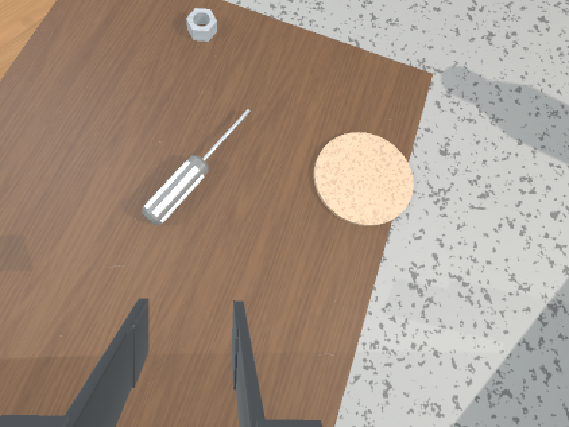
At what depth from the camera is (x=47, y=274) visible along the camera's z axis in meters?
0.230

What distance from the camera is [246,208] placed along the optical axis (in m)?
0.278

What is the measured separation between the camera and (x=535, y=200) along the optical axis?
1.104ft

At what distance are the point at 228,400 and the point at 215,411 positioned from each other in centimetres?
1.2

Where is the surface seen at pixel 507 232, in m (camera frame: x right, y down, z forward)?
(0.186, 0.017, 0.322)

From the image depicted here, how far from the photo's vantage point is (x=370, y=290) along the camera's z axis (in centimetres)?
28.2

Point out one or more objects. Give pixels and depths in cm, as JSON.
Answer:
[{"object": "nut", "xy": [201, 19], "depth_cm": 31.4}, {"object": "screwdriver", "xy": [181, 183], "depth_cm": 25.1}, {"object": "coaster", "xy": [363, 179], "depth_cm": 30.3}]

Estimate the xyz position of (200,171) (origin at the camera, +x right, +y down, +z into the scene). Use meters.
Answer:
(-0.071, -0.034, 0.261)

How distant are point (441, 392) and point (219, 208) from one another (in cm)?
22.2

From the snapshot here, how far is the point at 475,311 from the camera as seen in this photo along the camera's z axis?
0.296 meters

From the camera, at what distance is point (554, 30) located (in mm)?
399

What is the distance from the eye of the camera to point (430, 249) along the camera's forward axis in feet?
0.994

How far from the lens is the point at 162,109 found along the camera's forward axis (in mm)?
287

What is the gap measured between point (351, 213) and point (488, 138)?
159 mm
